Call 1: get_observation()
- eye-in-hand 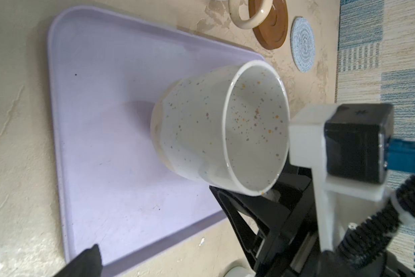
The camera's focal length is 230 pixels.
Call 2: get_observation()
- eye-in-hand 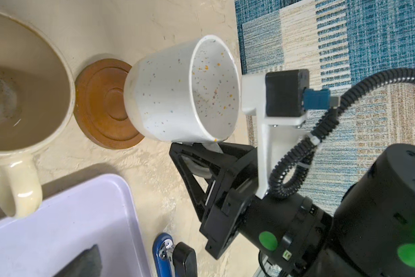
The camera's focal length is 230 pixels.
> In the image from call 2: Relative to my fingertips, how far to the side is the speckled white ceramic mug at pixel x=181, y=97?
19 millimeters to the left, more or less.
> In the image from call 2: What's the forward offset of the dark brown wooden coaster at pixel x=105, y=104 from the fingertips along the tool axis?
About 208 millimeters along the axis.
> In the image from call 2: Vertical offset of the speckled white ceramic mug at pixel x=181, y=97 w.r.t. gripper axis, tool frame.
You need 33 millimeters up.
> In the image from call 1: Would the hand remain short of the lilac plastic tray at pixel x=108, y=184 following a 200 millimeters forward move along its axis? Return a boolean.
false
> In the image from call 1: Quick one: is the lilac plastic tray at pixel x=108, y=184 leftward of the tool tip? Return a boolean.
true
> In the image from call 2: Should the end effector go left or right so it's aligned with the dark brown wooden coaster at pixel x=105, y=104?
Left!
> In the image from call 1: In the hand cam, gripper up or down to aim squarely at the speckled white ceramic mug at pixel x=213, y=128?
It's up.
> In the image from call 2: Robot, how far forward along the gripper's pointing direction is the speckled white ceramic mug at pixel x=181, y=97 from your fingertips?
Roughly 108 millimeters.
